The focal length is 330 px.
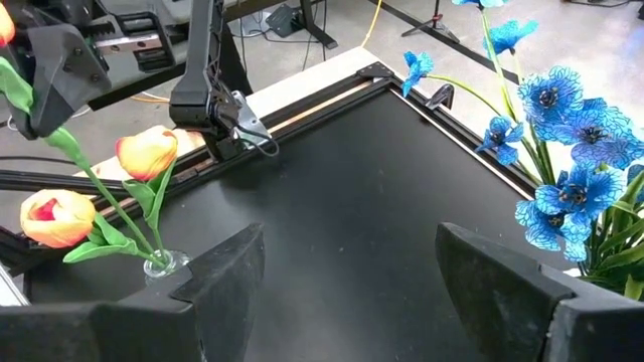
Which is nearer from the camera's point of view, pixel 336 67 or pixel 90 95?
pixel 90 95

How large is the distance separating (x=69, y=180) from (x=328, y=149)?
409 millimetres

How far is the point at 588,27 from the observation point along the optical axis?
2.201 meters

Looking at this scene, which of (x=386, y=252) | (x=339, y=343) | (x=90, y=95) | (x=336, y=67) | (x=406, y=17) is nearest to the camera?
(x=90, y=95)

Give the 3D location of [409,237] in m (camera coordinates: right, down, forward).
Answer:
(0.118, 0.083, 0.482)

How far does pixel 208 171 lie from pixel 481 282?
0.574 m

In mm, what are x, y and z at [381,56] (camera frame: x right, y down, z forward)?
(362, -851, 2222)

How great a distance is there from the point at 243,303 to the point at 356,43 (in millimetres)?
2500

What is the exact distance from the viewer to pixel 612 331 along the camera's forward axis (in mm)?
50

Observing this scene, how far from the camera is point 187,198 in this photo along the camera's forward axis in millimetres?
578

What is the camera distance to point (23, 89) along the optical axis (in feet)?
0.684

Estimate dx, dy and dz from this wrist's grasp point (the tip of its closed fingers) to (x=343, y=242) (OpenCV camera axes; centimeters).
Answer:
(1.2, 7.3, 38.1)

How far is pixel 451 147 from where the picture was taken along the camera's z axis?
0.579m

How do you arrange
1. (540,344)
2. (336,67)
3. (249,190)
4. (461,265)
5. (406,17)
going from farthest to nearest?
(406,17), (336,67), (249,190), (461,265), (540,344)

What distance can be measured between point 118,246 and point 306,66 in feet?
7.027

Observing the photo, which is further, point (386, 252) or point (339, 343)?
point (386, 252)

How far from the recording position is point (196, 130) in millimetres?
515

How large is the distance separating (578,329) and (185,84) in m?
0.540

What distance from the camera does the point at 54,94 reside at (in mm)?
229

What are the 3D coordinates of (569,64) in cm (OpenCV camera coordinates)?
(148.3, -72.2, 199.7)

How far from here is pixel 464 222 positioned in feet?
1.596

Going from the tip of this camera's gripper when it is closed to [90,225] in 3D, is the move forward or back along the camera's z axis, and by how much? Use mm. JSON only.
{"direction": "forward", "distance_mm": 109}

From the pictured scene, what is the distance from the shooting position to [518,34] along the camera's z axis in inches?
9.10

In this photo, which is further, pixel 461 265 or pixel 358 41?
pixel 358 41

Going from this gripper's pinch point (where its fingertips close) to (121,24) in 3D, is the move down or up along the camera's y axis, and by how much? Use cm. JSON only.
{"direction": "up", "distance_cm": 14.2}

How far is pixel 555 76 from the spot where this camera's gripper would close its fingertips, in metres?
0.146

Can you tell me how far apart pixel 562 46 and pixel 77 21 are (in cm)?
264.6
